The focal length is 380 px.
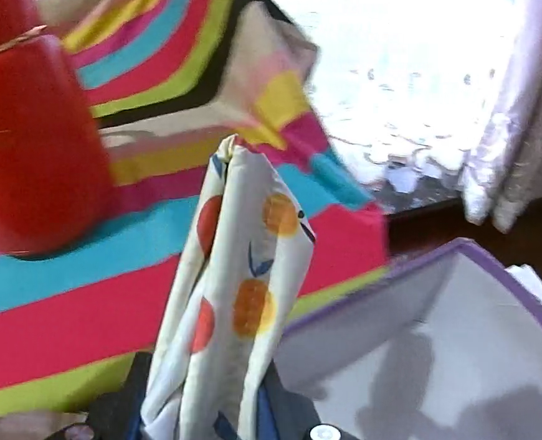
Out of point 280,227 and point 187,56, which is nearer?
point 280,227

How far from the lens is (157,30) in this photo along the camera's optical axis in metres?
0.538

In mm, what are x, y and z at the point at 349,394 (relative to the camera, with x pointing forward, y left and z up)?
(303, -72, -147)

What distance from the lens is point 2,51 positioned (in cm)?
18.7

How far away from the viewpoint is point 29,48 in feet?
0.655

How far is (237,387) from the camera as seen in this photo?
9.7 cm

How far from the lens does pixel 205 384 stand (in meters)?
0.088

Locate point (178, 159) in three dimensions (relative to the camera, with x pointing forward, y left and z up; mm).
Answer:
(374, 90, 61)

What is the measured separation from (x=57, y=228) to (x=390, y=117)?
91.5 centimetres

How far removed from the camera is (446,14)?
857mm

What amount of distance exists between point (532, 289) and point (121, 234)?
0.484 metres

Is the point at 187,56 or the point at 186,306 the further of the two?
the point at 187,56

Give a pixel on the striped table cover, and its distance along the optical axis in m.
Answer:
(50, 310), 0.236 m

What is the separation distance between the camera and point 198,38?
1.544 feet

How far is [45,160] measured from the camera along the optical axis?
0.765ft

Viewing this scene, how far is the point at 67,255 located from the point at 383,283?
24.2cm

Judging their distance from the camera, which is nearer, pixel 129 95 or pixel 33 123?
pixel 33 123

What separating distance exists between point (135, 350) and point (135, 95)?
0.392 meters
